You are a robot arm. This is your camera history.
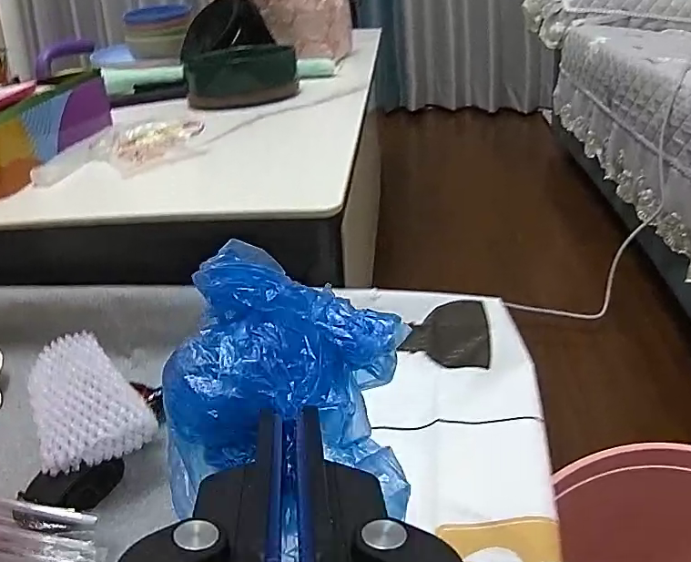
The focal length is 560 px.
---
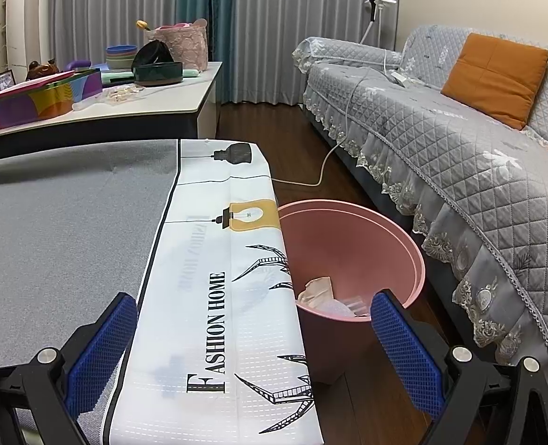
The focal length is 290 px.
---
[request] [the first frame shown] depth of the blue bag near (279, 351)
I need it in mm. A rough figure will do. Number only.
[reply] 125
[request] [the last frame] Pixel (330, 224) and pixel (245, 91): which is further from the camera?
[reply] pixel (245, 91)
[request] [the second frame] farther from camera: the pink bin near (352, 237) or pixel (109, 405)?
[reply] pink bin near (352, 237)
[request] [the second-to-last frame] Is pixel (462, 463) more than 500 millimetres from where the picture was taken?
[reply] no
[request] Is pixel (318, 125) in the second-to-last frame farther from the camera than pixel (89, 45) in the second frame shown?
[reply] no
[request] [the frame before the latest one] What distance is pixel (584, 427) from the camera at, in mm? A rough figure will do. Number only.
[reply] 713
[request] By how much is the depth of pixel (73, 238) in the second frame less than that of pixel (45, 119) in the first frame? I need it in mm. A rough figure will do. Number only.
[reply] 169
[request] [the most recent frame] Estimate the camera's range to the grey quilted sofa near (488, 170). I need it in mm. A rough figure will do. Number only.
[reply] 426
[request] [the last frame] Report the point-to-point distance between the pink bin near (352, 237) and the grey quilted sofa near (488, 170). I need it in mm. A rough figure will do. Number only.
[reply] 300
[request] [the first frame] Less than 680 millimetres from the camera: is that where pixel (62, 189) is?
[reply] yes
